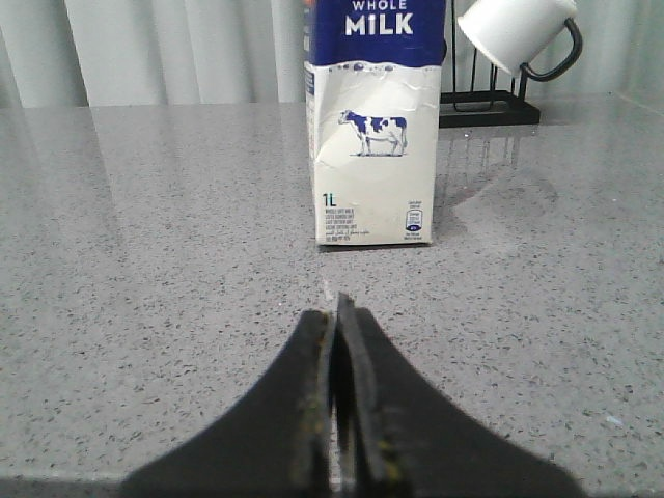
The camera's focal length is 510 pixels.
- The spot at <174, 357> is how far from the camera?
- 23.7 centimeters.
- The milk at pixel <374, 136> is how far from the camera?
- 29.0 centimeters.
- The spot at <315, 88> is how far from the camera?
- 28.1 centimeters.
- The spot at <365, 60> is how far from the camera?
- 27.5 centimeters.
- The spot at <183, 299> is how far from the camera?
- 28.1 centimeters.
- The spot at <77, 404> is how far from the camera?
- 21.3 centimeters.
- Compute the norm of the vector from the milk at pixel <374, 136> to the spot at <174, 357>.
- 15.6 centimeters.
